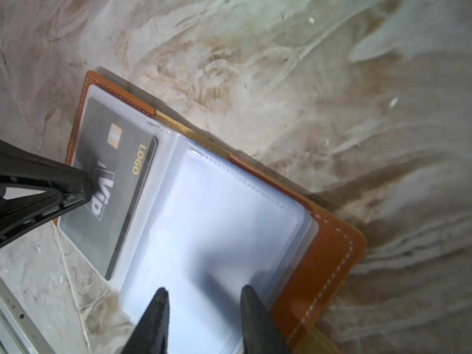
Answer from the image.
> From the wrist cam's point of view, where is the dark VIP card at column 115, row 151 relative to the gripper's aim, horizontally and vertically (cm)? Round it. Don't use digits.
left by five centimetres and up by four centimetres
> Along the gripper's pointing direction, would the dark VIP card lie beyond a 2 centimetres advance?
yes
